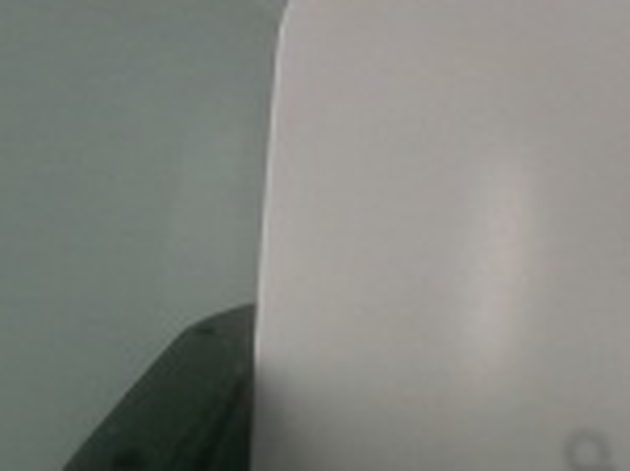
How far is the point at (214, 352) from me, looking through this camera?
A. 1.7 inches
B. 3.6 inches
B. 3.6 inches
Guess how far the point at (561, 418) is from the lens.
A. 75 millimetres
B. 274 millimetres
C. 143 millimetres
A. 75 millimetres
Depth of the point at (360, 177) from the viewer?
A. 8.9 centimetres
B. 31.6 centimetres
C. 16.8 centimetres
A. 8.9 centimetres
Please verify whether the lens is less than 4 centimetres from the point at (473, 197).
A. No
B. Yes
A. No
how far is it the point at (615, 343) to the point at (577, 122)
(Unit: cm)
2.2 centimetres.
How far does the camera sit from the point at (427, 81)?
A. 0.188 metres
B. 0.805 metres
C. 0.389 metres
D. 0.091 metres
D. 0.091 metres
